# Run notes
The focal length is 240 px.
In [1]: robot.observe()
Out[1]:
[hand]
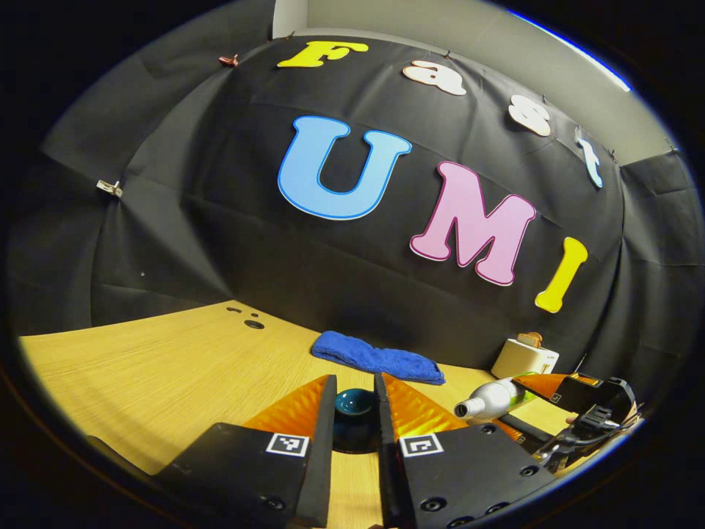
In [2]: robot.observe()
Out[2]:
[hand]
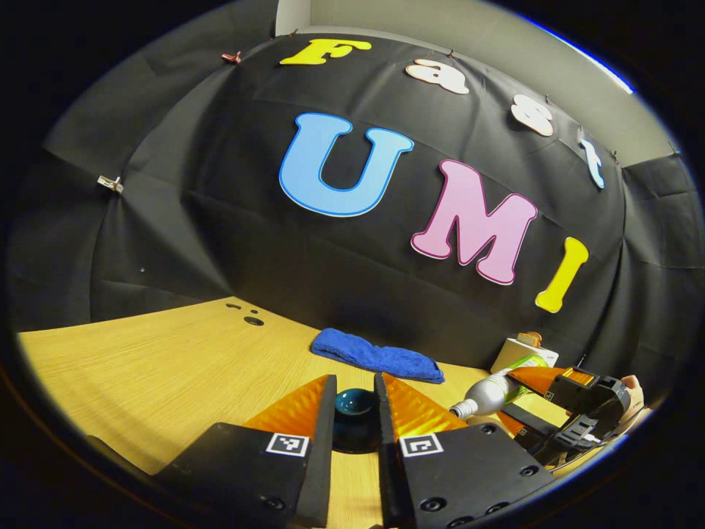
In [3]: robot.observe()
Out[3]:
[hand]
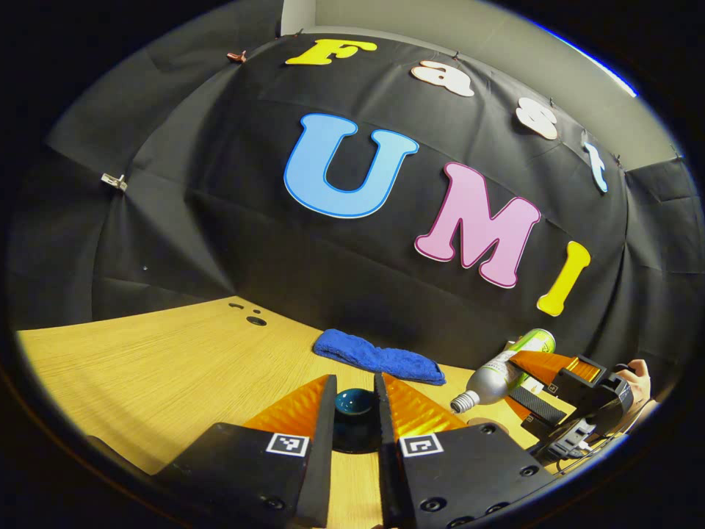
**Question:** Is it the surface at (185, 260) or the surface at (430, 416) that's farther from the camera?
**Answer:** the surface at (185, 260)

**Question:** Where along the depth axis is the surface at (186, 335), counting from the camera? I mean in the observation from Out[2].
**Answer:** 34.8 centimetres

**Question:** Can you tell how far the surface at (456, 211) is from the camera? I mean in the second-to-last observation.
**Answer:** 63.0 centimetres

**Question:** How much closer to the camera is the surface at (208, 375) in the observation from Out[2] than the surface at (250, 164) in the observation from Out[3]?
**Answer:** 36.2 centimetres

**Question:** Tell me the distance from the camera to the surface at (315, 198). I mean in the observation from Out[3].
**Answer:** 63.7 centimetres

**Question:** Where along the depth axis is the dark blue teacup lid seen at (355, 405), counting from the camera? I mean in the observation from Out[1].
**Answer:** 11.3 centimetres

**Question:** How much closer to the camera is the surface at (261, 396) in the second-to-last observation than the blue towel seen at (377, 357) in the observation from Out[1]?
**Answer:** 31.5 centimetres

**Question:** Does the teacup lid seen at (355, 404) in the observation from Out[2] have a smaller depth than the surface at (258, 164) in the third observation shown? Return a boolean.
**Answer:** true

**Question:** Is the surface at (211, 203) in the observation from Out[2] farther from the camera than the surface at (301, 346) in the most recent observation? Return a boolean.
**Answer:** true

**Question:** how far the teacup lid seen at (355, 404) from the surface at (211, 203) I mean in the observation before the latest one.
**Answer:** 75.0 centimetres

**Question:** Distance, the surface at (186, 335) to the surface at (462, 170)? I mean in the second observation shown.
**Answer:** 84.6 centimetres

